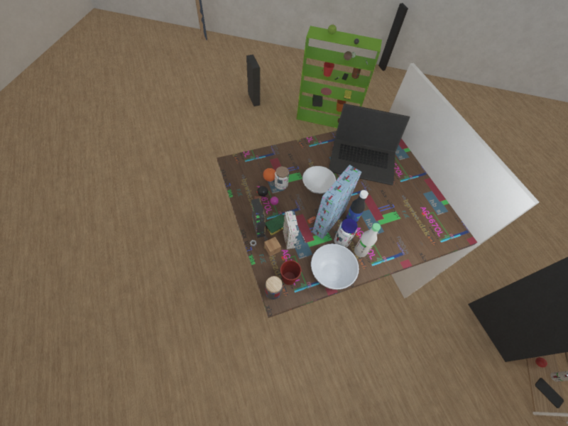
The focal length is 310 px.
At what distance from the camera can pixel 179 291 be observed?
216.6cm

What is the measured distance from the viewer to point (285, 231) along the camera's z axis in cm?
135.1

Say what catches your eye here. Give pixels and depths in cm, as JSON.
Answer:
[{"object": "sponge", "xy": [275, 224], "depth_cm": 142.6}, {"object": "box", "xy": [258, 217], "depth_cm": 126.2}, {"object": "laptop", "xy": [368, 143], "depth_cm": 171.2}]

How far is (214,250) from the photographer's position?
2337 millimetres

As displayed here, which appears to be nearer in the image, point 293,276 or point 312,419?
point 293,276

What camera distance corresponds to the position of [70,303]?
2.08m

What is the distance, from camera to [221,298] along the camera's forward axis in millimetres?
2158

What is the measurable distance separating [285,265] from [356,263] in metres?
0.30

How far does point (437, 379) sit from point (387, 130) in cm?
157.8

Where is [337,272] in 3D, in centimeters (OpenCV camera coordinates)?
(23.1, 25.8, 134.4)

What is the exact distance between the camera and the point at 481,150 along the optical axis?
4.333 ft

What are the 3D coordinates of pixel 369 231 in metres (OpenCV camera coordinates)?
(0.342, 0.075, 1.248)

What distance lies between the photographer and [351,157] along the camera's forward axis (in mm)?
1676

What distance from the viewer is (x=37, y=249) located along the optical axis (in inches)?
89.05

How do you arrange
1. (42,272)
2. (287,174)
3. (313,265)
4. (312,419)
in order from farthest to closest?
1. (42,272)
2. (312,419)
3. (287,174)
4. (313,265)

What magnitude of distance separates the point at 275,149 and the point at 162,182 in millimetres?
1352

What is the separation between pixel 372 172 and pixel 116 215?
1959 millimetres

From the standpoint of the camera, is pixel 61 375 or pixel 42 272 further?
pixel 42 272
